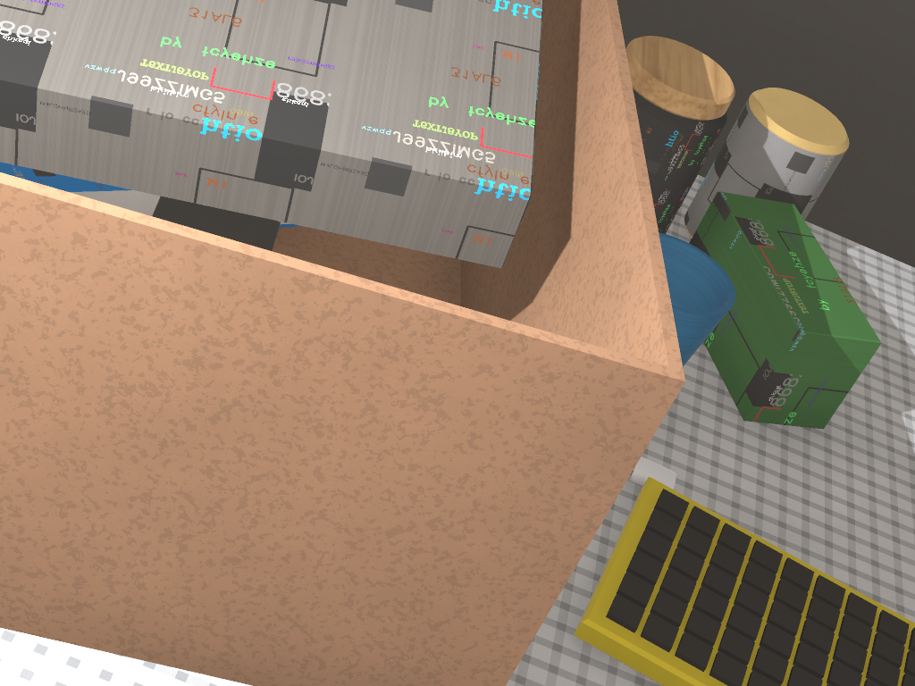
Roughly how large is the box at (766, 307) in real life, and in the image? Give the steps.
Physical size ≈ 15.3 cm
Opposite edges: (706, 212), (833, 413)
Apparent size = √((833 − 706)² + (413 − 212)²) = 238 px
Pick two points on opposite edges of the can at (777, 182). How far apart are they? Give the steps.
Physical size ≈ 7.3 cm
Opposite edges: (719, 151), (814, 203)
Apparent size = √((814 − 719)² + (203 − 151)²) = 108 px
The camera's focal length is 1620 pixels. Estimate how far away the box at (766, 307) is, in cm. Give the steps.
Distance = focal length × physical size ÷ apparent size = 1620 × 15.3 ÷ 238 = 104.1 cm
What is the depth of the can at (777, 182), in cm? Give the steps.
Distance = focal length × physical size ÷ apparent size = 1620 × 7.3 ÷ 108 = 109.5 cm
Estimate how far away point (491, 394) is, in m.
0.599
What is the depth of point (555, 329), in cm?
75.8
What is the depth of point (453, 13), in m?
0.793
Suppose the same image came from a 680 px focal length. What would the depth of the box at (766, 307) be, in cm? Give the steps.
Distance = focal length × physical size ÷ apparent size = 680 × 15.3 ÷ 238 = 43.7 cm
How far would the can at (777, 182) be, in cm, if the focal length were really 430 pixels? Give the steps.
Distance = focal length × physical size ÷ apparent size = 430 × 7.3 ÷ 108 = 29.1 cm
